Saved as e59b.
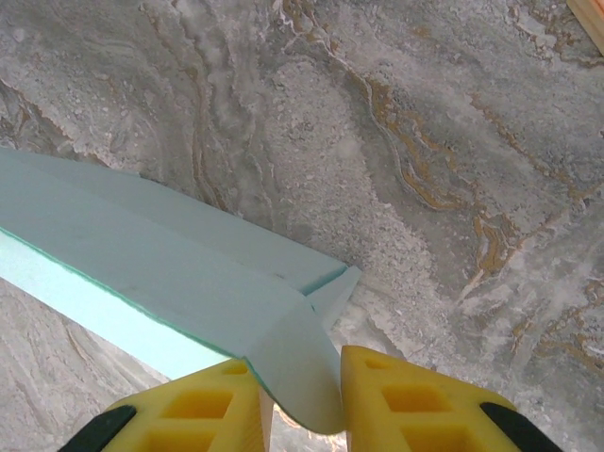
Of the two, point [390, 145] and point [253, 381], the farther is point [390, 145].
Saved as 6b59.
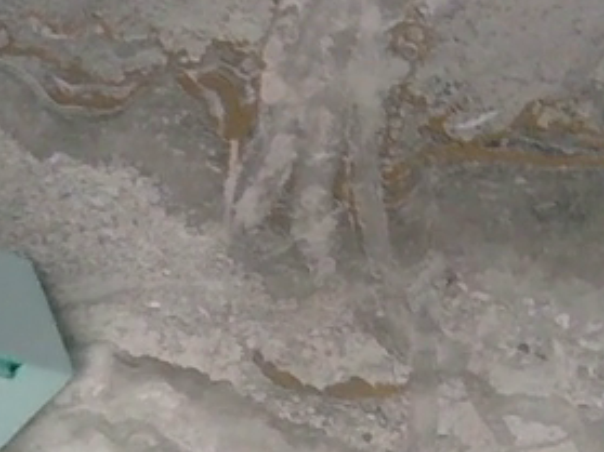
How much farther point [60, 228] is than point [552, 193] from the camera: 5.2cm.
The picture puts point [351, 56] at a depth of 21.8cm.
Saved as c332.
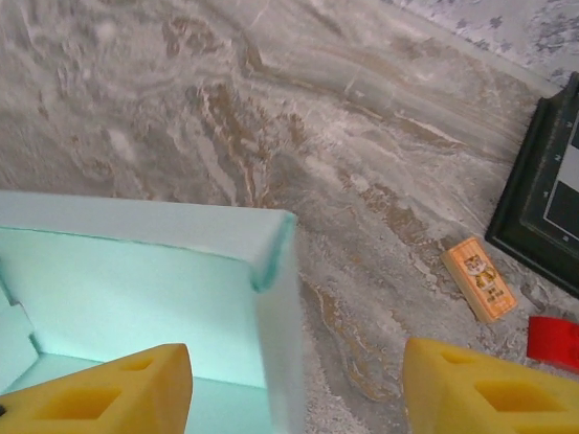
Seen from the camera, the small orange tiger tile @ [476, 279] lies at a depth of 30.7cm.
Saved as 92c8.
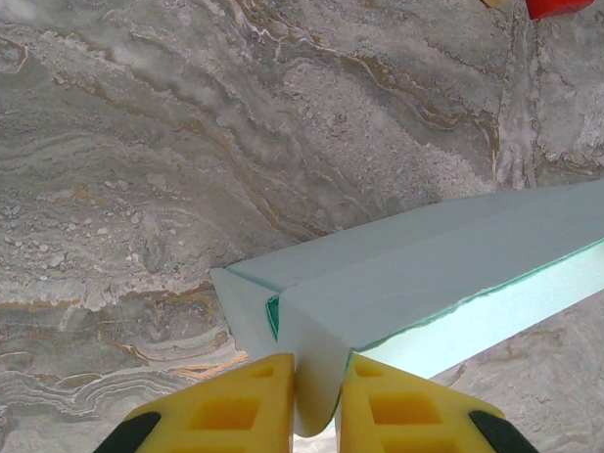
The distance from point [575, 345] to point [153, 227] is 32.5cm.
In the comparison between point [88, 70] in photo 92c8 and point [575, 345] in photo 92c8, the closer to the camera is point [88, 70] in photo 92c8.
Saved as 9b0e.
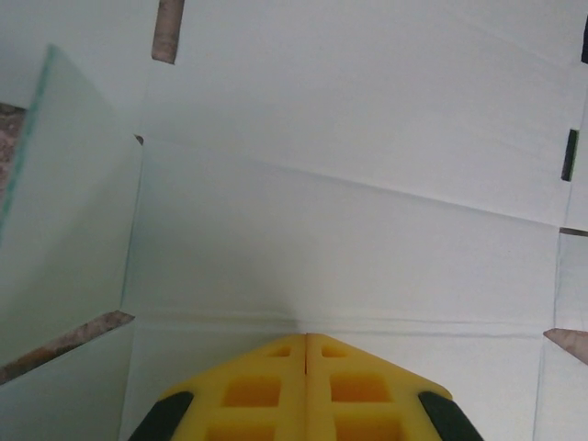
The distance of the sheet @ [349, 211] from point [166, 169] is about 5.3cm.
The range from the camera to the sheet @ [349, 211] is 10.9cm.
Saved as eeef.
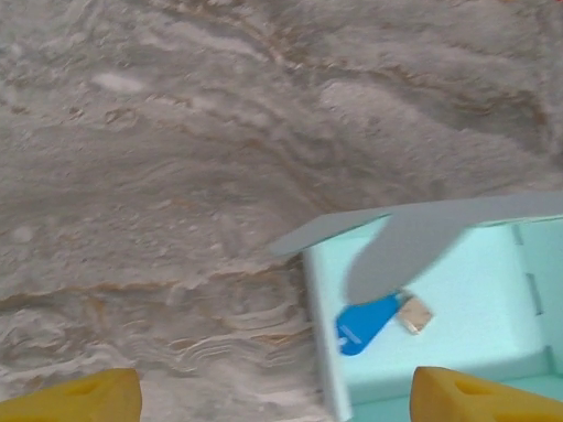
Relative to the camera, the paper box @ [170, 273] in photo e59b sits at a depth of 10.4cm.
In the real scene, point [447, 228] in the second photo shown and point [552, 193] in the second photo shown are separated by 2.4cm, point to point.
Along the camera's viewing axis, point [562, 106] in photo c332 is 34.7cm out.
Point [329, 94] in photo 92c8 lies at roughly 22.9cm from the camera.
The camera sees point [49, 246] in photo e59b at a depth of 10.2cm.
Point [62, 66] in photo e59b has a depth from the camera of 26.1cm.
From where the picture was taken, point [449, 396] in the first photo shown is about 6.5cm away.
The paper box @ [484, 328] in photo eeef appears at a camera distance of 26.6cm.
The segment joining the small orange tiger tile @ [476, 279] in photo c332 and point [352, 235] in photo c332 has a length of 9.9cm.
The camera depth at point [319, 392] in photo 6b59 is 20.0cm.
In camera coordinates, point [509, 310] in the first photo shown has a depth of 18.6cm.
